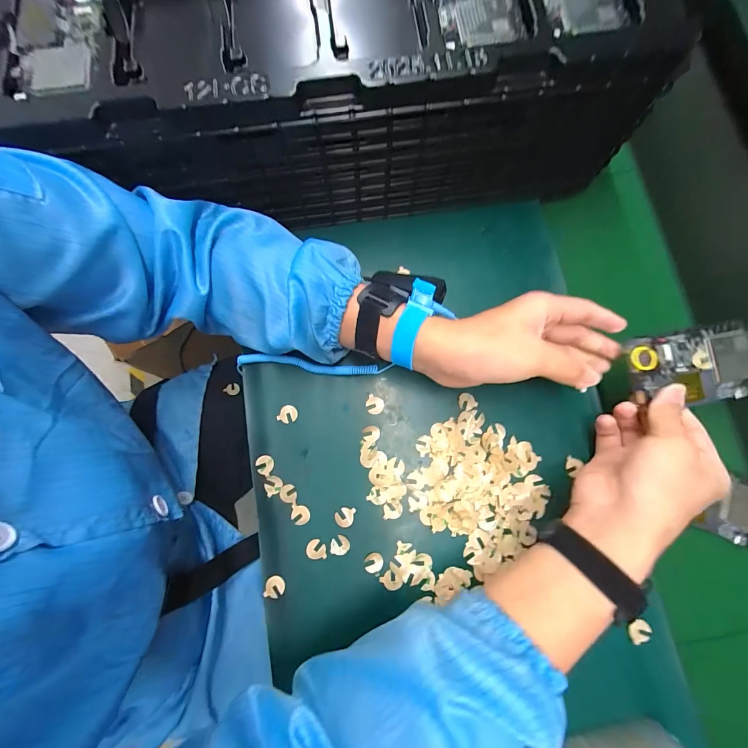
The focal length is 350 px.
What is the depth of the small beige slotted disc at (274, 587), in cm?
31.8
